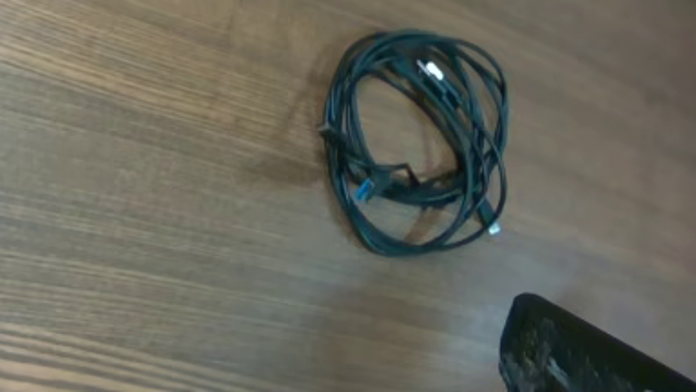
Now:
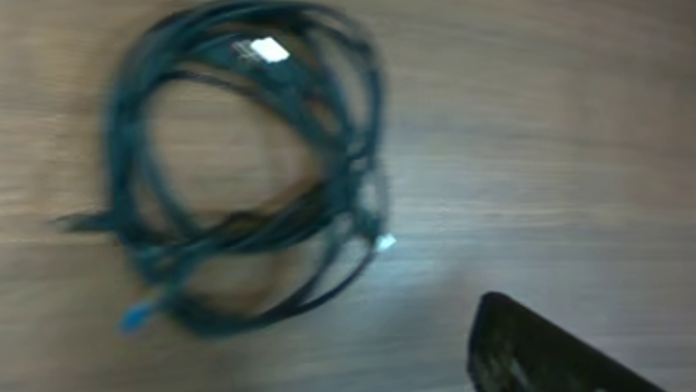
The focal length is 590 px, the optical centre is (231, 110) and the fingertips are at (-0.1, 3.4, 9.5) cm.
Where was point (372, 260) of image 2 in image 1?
[484, 238]
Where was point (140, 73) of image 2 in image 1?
[353, 65]
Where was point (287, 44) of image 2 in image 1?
[444, 70]
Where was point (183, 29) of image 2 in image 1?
[381, 44]
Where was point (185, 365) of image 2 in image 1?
[359, 268]
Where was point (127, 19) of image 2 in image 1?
[347, 32]
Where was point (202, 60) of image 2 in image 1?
[390, 68]
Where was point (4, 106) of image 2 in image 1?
[272, 65]
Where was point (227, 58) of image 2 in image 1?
[406, 70]
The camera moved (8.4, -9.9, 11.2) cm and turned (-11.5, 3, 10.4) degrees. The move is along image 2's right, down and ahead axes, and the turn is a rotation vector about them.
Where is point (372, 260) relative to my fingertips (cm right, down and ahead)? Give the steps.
Match in image 1: (484, 238)
Lens distortion: small
With the camera's turn undone = (484, 238) rotated by (11.5, -3, -10.4) degrees = (452, 74)
Parallax in y = 74 − 260 = -186 px
Pixels from centre = 74 − 110 = -36 px
Depth = (focal length × move down − pixels from centre × move ahead) / parallax = (590 × (-9.9) − (-36) × 11.2) / (-186) = (-5841 − (-403.2)) / (-186) = -5437.8 / (-186) = 29.2 cm
Right of the camera = (x − centre x) × depth / focal length = (372 − 231) × 29.2 / 590 = 7.0 cm
Down from the camera = (y − centre y) × depth / focal length = (260 − 110) × 29.2 / 590 = 7.4 cm
From the fingertips = (right, down, depth) − fingertips = (7.0, 7.4, 29.2) − (-0.1, 3.4, 9.5) = (7.1, 4.0, 19.7) cm
Between the fingers? no
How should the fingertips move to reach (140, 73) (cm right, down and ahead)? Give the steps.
Match in image 1: (353, 65)
Lens distortion: small
With the camera's turn undone = (353, 65) rotated by (11.5, -3, -10.4) degrees = (304, -76)
Parallax in x = 304 − 140 = 164 px
Pixels from centre = 304 − 231 = 73 px
Depth = (focal length × move right − pixels from centre × move ahead) / parallax = (590 × 8.4 − 73 × 11.2) / 164 = (4956 − 817.6) / 164 = 4138.4 / 164 = 25.2 cm
Right of the camera = (x − centre x) × depth / focal length = (140 − 231) × 25.2 / 590 = -3.9 cm
Down from the camera = (y − centre y) × depth / focal length = (73 − 110) × 25.2 / 590 = -1.6 cm
From the fingertips = (right, down, depth) − fingertips = (-3.9, -1.6, 25.2) − (-0.1, 3.4, 9.5) = (-3.8, -5.0, 15.7) cm
Between the fingers? no
